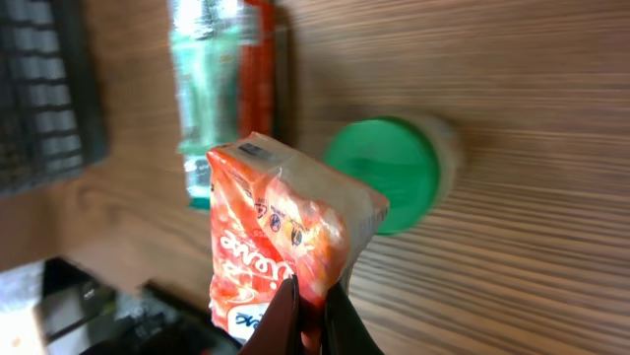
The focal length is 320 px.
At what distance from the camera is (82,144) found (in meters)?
0.481

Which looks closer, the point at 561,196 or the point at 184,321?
the point at 561,196

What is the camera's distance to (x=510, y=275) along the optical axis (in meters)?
0.224

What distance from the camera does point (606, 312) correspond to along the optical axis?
0.198 meters

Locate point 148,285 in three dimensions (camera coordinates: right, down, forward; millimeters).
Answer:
(-277, 183, 536)

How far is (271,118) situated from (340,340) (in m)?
0.250

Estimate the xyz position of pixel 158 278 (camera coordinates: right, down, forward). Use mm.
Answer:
(-250, 166, 519)

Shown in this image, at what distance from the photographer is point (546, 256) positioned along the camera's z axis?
209mm

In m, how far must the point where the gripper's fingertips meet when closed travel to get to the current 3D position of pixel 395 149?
0.094

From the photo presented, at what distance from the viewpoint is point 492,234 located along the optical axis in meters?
0.224

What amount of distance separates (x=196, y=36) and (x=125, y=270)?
470 millimetres

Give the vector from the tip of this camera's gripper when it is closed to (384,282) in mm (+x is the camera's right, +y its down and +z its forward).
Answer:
(65, 59, 188)

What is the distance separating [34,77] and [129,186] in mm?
190

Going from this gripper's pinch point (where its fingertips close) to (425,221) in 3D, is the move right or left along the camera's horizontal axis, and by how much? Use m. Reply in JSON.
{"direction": "right", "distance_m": 0.089}

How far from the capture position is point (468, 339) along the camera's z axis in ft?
0.824

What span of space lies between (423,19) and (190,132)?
0.226 metres

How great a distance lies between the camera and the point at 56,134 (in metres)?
0.452

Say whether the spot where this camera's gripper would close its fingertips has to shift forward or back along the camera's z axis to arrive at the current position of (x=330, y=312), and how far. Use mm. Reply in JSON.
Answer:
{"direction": "back", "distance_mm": 24}

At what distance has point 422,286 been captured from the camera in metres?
0.263

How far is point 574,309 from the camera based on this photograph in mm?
207

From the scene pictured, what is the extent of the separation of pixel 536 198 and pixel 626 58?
0.287 feet

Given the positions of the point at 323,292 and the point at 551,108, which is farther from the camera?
the point at 551,108

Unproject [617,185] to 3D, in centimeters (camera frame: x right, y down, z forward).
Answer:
(17.6, 0.5, 18.2)

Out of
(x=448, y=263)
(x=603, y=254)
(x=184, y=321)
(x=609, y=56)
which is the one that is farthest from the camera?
(x=184, y=321)

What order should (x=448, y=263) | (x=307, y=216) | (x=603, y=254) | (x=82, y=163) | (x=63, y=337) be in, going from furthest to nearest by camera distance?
(x=63, y=337)
(x=82, y=163)
(x=448, y=263)
(x=603, y=254)
(x=307, y=216)

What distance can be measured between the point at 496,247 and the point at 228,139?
238 millimetres

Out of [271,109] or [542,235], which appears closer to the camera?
[542,235]
